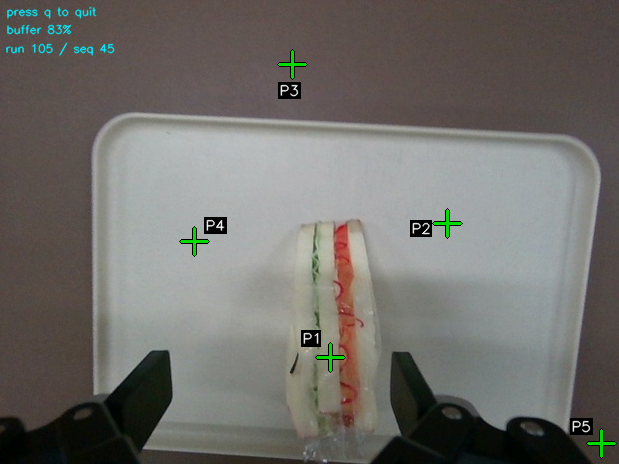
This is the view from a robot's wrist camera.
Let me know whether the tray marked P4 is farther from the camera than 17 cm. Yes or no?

Yes.

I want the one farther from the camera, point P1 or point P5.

Point P5.

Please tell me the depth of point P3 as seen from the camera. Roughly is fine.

Approximately 28 cm.

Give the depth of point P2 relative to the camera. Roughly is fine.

Approximately 29 cm.

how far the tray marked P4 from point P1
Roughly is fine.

Approximately 15 cm.

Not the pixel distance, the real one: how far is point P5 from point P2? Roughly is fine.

Approximately 22 cm.

